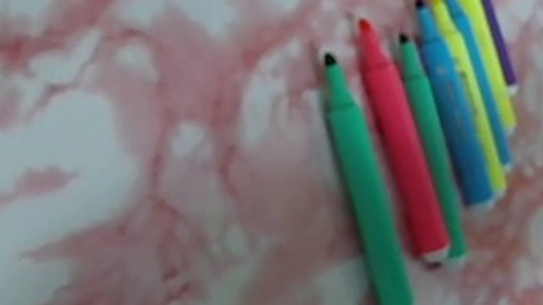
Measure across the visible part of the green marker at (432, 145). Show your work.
Physical size ≈ 11.8 cm
Opposite edges: (404, 35), (461, 257)
Apparent size = √((461 - 404)² + (257 - 35)²) = 229 px
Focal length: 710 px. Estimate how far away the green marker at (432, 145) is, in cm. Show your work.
Distance = focal length · physical size / apparent size = 710 · 11.8 / 229 = 36.6 cm
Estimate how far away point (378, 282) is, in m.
0.314
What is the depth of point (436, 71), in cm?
37.1
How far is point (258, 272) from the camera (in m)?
0.268
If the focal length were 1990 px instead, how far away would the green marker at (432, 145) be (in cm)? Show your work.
Distance = focal length · physical size / apparent size = 1990 · 11.8 / 229 = 102.5 cm
